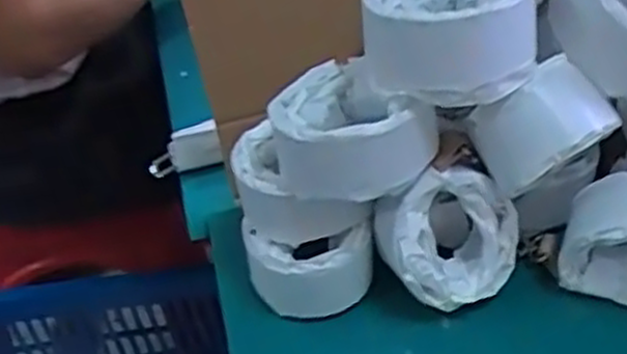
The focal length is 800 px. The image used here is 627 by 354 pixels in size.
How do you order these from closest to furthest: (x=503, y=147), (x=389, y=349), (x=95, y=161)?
(x=503, y=147) → (x=389, y=349) → (x=95, y=161)

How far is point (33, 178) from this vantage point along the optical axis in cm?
98.9

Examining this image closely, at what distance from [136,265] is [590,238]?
2.415 ft

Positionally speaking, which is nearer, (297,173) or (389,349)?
(297,173)

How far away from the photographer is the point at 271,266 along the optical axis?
529mm

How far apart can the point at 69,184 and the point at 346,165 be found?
24.05 inches

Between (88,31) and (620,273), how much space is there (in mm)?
588

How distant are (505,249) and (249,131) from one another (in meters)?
0.190

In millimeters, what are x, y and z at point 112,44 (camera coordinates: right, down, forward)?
(-211, -141, 893)

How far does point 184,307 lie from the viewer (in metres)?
1.092

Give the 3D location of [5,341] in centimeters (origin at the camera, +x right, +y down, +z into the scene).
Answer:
(-40.5, 21.9, 112.1)

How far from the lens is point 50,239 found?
107.4 cm

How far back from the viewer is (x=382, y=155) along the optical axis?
1.527ft

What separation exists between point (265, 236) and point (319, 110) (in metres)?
0.093

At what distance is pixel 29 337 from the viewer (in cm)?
111.8

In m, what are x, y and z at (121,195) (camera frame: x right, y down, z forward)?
(-0.232, 0.024, 1.024)

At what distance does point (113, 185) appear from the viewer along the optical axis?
3.314 ft

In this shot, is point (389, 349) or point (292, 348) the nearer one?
point (389, 349)

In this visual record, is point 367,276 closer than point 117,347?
Yes

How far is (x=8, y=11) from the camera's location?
77.5 cm

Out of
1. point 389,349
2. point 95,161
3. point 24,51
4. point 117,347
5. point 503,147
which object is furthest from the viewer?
point 117,347

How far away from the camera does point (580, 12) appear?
1.539ft
